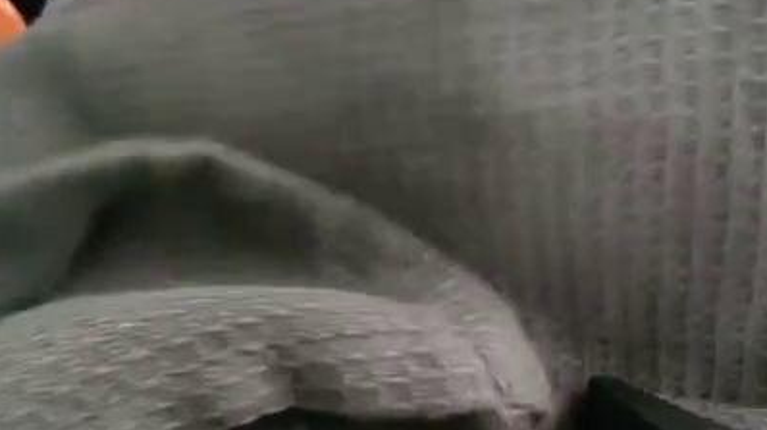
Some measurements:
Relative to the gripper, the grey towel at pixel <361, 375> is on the left.
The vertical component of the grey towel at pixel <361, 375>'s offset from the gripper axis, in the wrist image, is 16 mm up.
